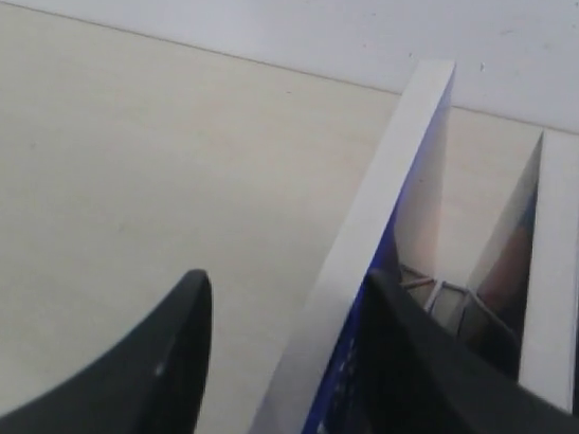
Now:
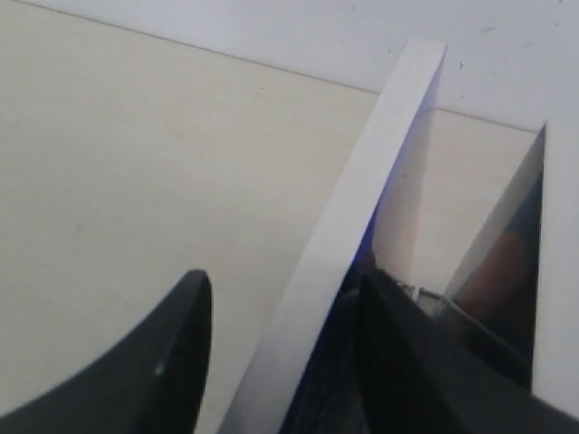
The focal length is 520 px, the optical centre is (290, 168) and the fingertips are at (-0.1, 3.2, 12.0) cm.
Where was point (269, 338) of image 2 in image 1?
[297, 335]
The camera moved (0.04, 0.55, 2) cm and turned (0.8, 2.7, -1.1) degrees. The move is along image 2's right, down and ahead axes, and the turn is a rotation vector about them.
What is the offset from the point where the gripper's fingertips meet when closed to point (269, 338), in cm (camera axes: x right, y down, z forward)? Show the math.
Same point in image 1: (297, 335)
Lens distortion: small
With the camera's turn undone = (297, 335) rotated by (-0.8, -2.7, 1.1) degrees = (269, 343)
Disparity in y = 343 - 338 = 5 px, too small to triangulate
Estimated depth ~ 10.9 cm
Right of the camera = (x - centre x) * depth / focal length = (269 - 290) * 10.9 / 520 = -0.4 cm
Down from the camera = (y - centre y) * depth / focal length = (338 - 168) * 10.9 / 520 = 3.6 cm
Offset = (right, down, depth) - fingertips = (-0.4, 3.6, 10.9) - (-0.1, 3.2, 12.0) = (-0.3, 0.4, -1.1) cm
Between the fingers? yes
